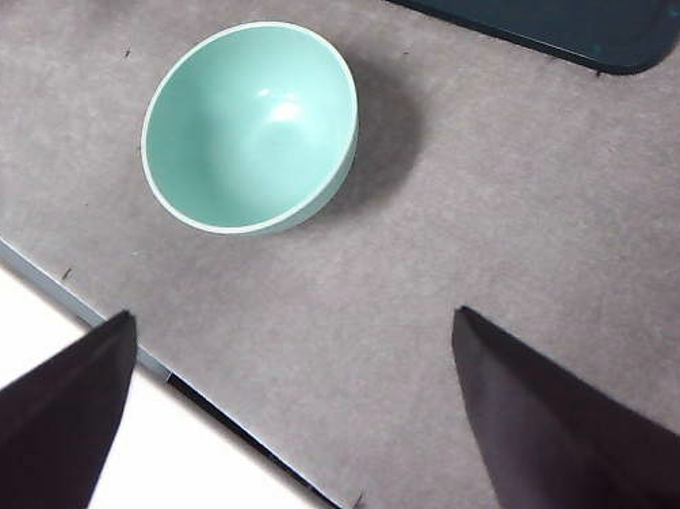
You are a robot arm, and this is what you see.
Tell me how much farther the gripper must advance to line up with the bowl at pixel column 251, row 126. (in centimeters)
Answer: 25 cm
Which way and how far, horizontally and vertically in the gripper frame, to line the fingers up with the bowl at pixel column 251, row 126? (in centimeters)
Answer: left by 3 cm; down by 3 cm
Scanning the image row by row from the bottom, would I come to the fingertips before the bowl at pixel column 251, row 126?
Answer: yes
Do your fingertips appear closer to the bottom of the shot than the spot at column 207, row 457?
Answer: no
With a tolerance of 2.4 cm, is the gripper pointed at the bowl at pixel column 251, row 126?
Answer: no
